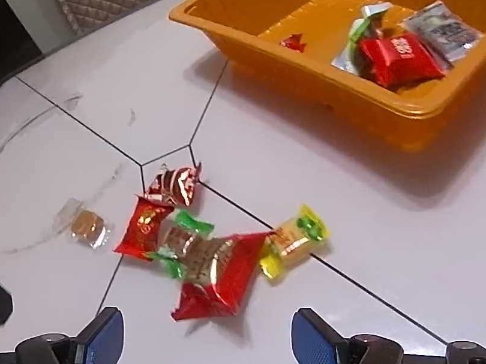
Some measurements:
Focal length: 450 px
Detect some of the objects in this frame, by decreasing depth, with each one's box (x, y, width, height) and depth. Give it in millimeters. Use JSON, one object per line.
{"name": "silver snack packet", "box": [401, 1, 81, 65], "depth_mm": 311}
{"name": "red candy packet", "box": [114, 196, 60, 64], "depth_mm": 308}
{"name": "red candy packet", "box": [359, 32, 85, 58], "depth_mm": 300}
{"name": "green candy packet", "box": [144, 210, 71, 71], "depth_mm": 289}
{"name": "yellow candy packet", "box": [259, 204, 71, 76], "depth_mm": 262}
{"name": "red candy packet", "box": [172, 232, 97, 89], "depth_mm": 246}

